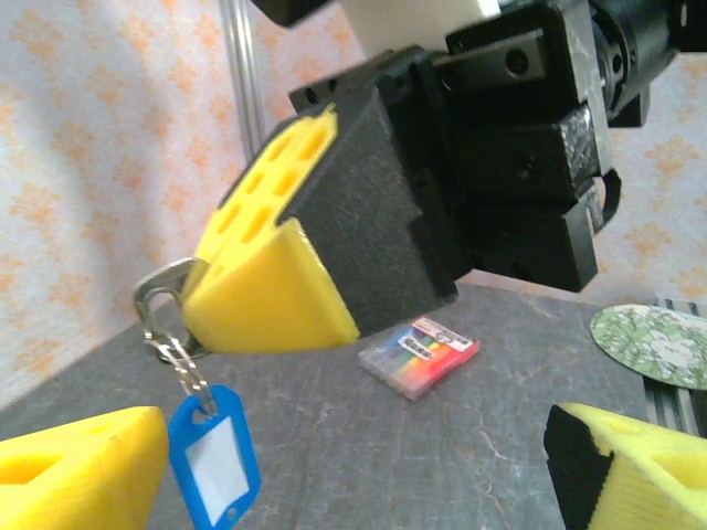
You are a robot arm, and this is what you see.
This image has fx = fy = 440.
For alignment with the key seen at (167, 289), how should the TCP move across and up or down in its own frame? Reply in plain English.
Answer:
To line the gripper up with the key seen at (167, 289), it should move 4.5 centimeters left and 2.2 centimeters up.
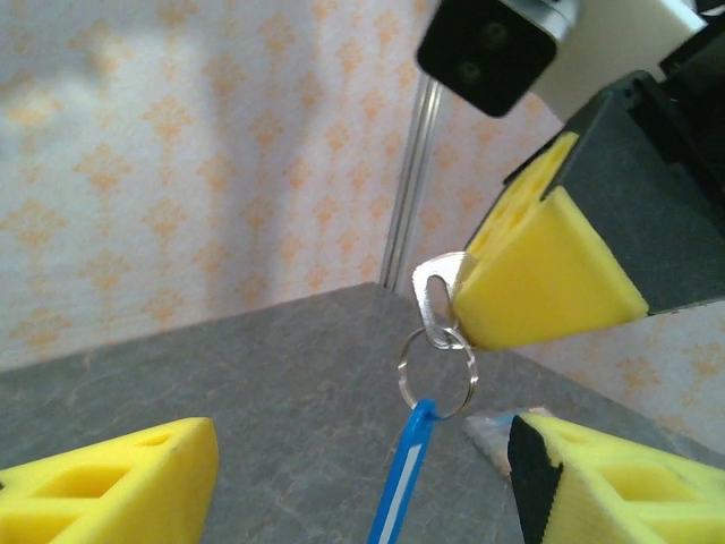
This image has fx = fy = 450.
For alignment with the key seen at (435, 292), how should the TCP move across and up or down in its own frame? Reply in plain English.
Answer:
To line the gripper up with the key seen at (435, 292), it should move 1.9 centimeters right and 1.7 centimeters up.
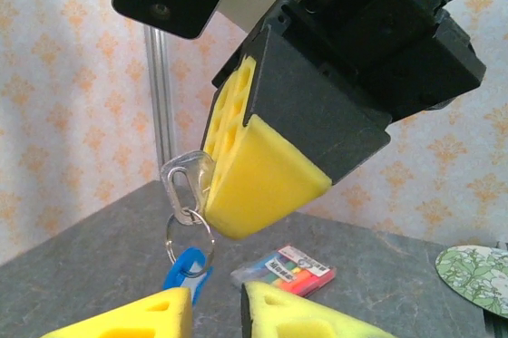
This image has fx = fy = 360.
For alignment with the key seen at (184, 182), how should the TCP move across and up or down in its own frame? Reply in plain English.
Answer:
To line the gripper up with the key seen at (184, 182), it should move 1.2 centimeters left and 1.5 centimeters up.
